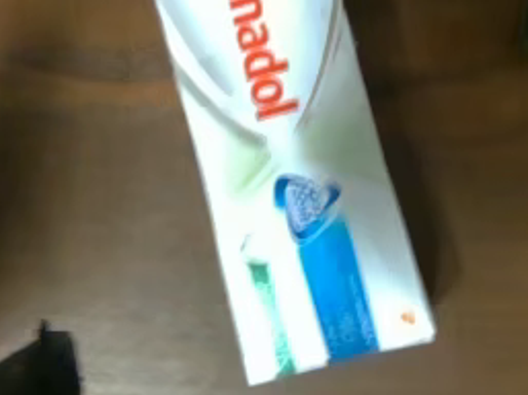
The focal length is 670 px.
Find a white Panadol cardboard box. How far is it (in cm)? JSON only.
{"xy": [319, 268], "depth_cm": 17.2}
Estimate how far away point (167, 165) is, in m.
0.203
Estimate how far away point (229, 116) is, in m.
0.176
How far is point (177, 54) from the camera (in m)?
0.179
